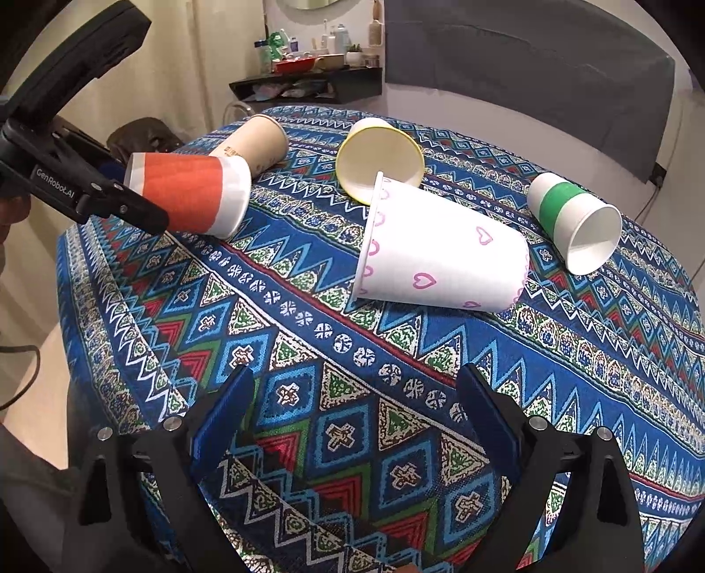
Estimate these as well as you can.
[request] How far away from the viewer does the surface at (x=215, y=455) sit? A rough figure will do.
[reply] 7 cm
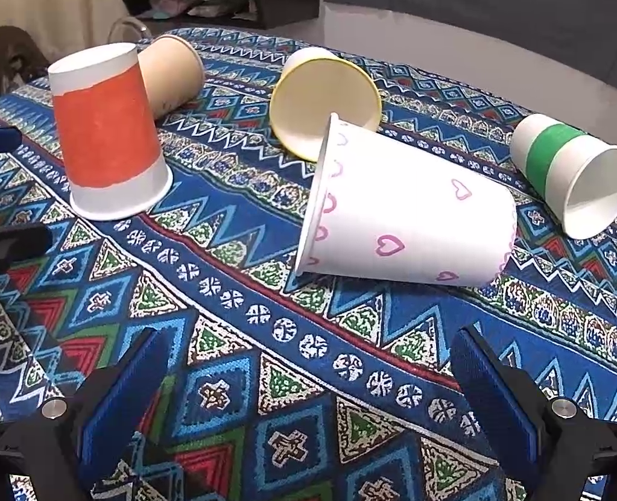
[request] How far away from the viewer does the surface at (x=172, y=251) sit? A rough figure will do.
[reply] 18 cm
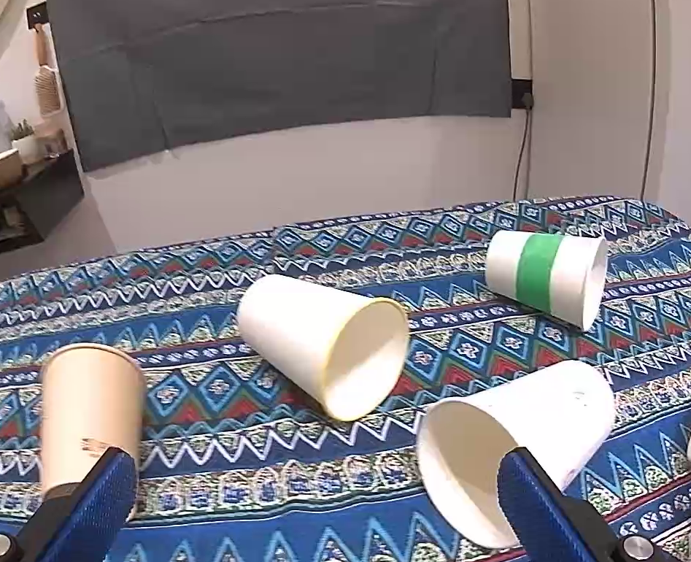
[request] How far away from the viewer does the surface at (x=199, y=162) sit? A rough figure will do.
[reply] 106 cm
